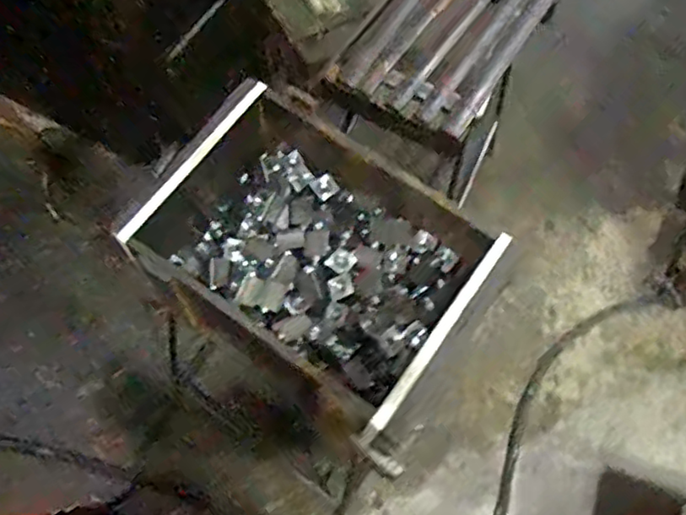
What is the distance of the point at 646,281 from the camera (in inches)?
63.08

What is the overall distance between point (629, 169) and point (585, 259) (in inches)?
14.35

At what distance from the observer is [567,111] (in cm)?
165.6

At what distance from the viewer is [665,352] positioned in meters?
1.528

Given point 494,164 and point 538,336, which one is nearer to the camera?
point 538,336

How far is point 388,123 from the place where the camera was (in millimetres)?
1029

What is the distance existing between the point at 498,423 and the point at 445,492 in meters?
0.200

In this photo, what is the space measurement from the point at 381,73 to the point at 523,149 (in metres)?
0.758

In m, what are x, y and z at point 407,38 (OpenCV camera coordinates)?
(0.110, -0.378, 1.091)

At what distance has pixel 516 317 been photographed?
154.2 centimetres

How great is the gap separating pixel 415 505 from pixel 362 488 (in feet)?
0.401

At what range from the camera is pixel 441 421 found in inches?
56.54

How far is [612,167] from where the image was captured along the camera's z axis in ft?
5.791

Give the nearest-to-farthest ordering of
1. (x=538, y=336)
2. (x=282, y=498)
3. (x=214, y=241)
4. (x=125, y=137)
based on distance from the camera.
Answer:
(x=125, y=137) → (x=214, y=241) → (x=282, y=498) → (x=538, y=336)

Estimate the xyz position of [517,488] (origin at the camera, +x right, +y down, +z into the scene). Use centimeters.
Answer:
(38.2, 50.6, 139.4)

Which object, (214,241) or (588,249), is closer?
(214,241)

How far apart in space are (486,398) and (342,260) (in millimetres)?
906

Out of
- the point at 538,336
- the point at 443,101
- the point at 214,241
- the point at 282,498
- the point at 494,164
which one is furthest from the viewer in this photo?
the point at 494,164

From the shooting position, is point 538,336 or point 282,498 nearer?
point 282,498

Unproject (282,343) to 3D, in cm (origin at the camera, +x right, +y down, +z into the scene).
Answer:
(-6.5, 9.2, 67.2)

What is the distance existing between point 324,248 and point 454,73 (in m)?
0.523

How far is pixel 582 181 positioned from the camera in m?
1.755

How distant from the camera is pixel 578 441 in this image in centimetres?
144.0
